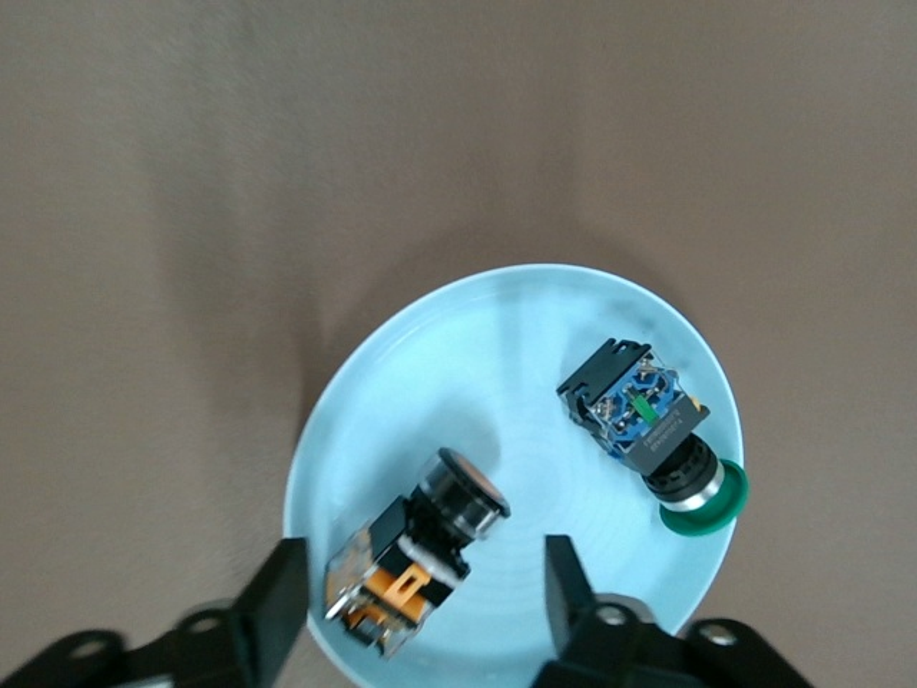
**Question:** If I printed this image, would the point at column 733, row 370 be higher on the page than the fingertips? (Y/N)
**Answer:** Y.

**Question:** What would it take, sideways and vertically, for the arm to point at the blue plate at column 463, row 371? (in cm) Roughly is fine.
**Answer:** Shift it 1cm right and 5cm up.

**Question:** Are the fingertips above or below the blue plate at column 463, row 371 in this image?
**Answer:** The fingertips appear below the blue plate at column 463, row 371 in the image.

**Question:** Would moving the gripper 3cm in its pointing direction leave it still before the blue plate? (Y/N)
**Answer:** Y.

